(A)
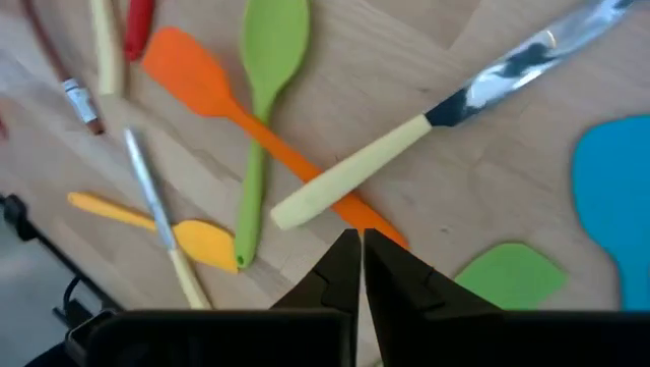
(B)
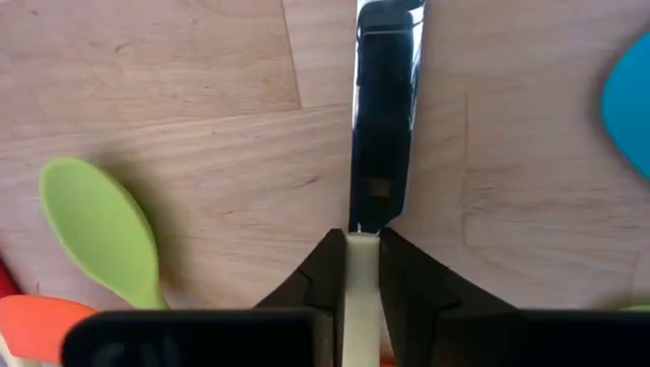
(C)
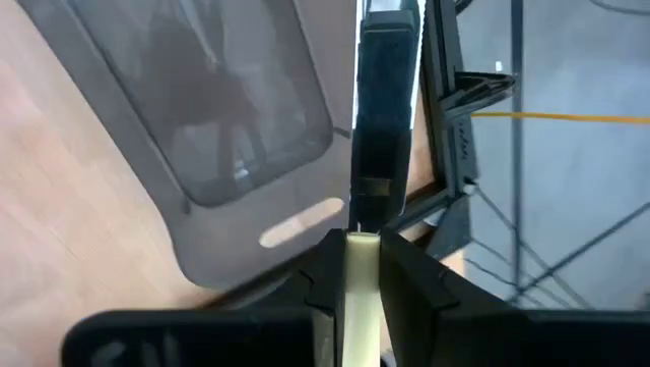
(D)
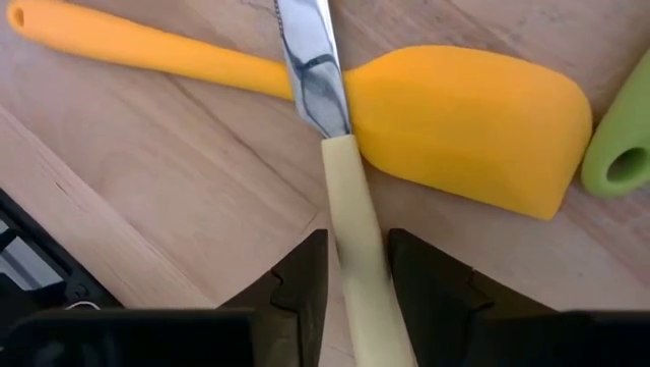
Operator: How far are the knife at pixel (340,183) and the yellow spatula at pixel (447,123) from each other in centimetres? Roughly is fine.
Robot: 3 cm
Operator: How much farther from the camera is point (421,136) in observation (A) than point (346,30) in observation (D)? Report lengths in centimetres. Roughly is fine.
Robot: 9 cm
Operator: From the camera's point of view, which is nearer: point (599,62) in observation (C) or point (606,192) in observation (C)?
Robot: point (599,62) in observation (C)
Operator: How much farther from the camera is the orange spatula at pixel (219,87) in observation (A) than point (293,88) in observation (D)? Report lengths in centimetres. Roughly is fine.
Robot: 10 cm
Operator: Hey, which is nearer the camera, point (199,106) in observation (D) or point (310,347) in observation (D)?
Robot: point (310,347) in observation (D)
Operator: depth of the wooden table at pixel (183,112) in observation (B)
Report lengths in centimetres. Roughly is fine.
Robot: 9 cm
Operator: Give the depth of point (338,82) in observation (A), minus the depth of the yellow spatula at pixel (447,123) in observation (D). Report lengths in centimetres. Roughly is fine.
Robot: 11 cm
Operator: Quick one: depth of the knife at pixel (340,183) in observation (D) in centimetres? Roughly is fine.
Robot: 10 cm
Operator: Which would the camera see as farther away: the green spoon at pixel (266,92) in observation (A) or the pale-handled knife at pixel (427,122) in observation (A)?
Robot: the green spoon
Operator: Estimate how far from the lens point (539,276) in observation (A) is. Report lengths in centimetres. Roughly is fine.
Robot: 18 cm
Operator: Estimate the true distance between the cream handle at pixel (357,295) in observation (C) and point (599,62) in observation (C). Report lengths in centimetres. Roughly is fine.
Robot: 222 cm
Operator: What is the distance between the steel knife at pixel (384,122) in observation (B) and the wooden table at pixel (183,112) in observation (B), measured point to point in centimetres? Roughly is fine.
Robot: 5 cm
